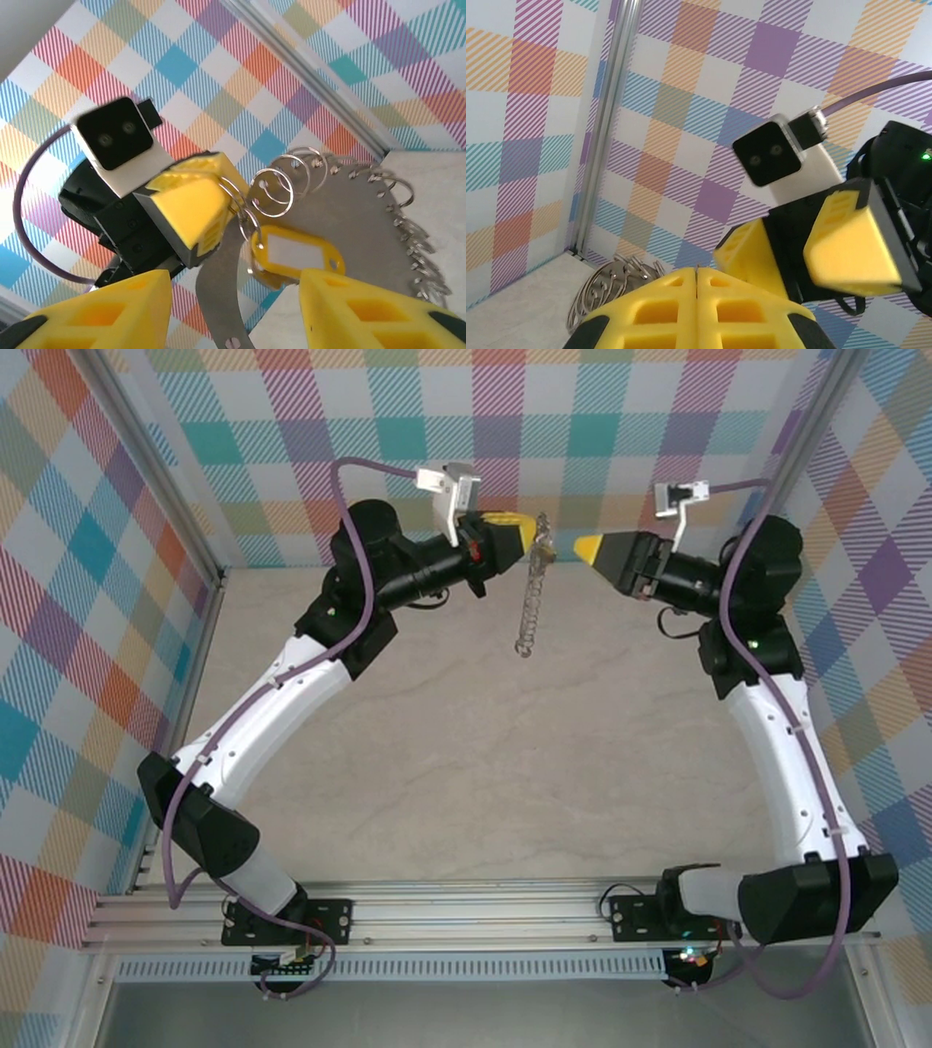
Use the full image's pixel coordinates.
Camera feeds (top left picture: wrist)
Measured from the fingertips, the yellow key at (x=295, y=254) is 6 cm away.
